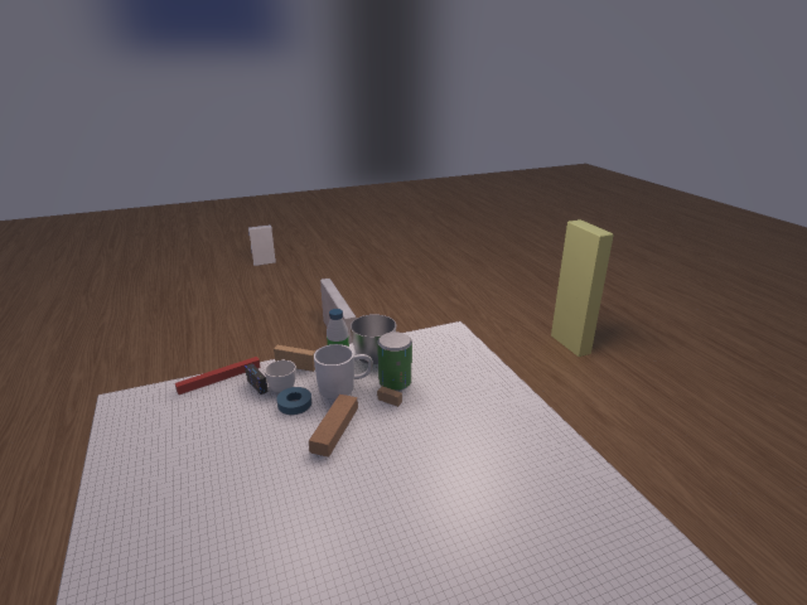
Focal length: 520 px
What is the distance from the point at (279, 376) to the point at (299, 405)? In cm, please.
13.5 centimetres
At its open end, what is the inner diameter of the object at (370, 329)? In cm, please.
10.5 centimetres
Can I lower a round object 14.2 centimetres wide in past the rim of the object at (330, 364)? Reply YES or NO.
NO
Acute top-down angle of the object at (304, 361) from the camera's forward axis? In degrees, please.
73°
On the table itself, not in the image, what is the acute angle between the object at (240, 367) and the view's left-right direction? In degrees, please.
35°
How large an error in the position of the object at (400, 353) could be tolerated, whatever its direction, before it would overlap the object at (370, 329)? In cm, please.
3.4 centimetres
